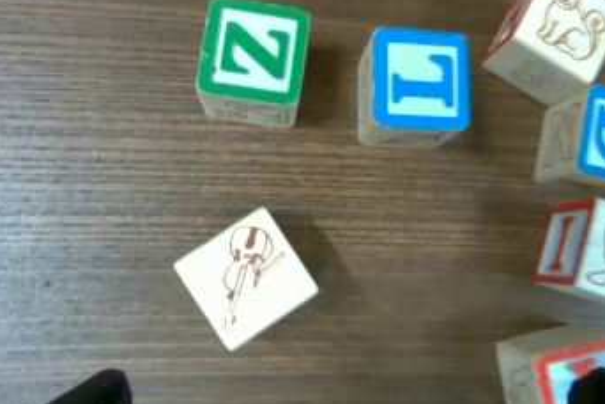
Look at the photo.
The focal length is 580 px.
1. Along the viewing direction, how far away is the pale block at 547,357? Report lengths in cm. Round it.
17 cm or so.
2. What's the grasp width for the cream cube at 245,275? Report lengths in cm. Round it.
It measures about 3 cm.
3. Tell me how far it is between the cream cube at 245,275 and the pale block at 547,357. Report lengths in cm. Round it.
I get 9 cm.
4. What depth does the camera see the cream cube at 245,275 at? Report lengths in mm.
About 164 mm from the camera.
